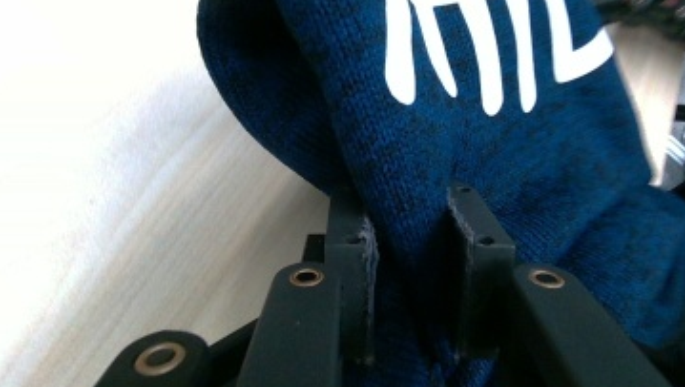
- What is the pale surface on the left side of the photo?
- A light wood-grain surface
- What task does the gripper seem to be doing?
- Picking up or handling fabric
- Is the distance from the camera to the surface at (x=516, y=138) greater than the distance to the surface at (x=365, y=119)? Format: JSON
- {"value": true}
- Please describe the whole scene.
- A black two-fingered gripper is pinching a dark blue knit fabric item with white printed lettering on it. Beneath it is a pale surface with a wood grain, brightly lit on the left. Some dark, blurry things can be seen at the right edge.
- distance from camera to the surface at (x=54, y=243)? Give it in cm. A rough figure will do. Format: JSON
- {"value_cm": 14}
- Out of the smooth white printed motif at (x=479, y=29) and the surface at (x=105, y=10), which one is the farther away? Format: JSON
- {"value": "surface at (x=105, y=10)"}
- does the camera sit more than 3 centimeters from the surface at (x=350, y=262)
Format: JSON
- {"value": true}
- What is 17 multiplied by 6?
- 102
